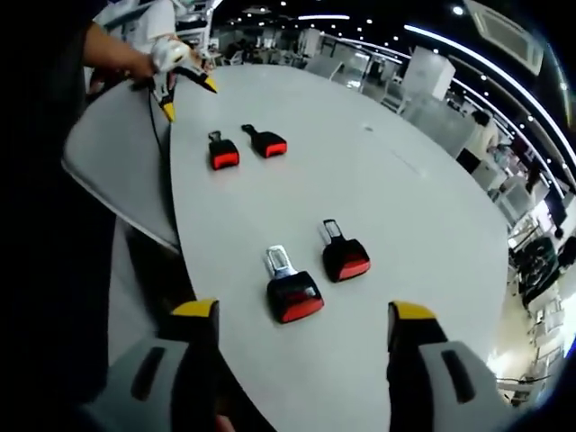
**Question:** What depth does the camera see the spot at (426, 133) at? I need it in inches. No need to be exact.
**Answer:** About 34 in from the camera.

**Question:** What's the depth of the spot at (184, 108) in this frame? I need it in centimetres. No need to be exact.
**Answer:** That's 48 cm.

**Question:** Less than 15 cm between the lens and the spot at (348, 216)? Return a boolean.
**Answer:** False

